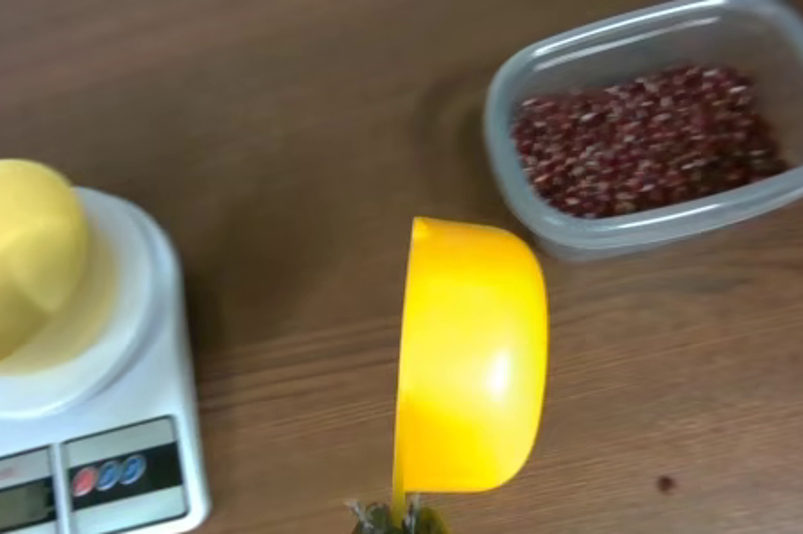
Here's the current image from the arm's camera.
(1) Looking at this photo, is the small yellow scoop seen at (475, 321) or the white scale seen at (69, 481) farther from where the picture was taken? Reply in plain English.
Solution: Comparing the small yellow scoop seen at (475, 321) with the white scale seen at (69, 481), the object at greater depth is the white scale.
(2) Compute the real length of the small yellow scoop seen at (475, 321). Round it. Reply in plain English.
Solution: The span of the small yellow scoop seen at (475, 321) along its longest direction is 5 cm.
